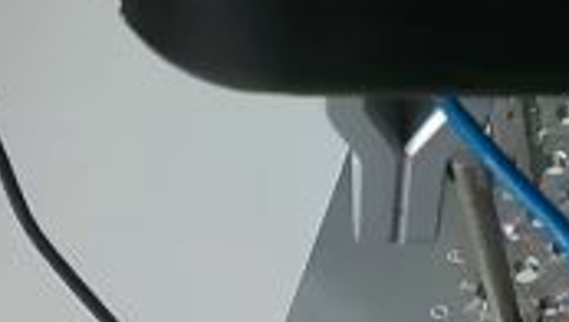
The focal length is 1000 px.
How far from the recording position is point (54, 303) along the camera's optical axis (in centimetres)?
112.3

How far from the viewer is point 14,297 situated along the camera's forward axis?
45.33 inches

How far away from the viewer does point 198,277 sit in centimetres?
101.3

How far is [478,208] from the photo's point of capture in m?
0.232

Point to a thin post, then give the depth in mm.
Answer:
(491, 271), 259 mm

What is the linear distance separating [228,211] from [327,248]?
702mm

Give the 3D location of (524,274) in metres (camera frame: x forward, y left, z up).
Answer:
(0.321, -0.078, -0.037)

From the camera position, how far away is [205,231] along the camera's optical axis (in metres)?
1.036

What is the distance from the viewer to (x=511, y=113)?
1.126 ft

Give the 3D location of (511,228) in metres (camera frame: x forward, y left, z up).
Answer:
(0.324, -0.074, -0.022)

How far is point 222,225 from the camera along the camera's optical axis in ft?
3.391

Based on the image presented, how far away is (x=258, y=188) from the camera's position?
1.042m
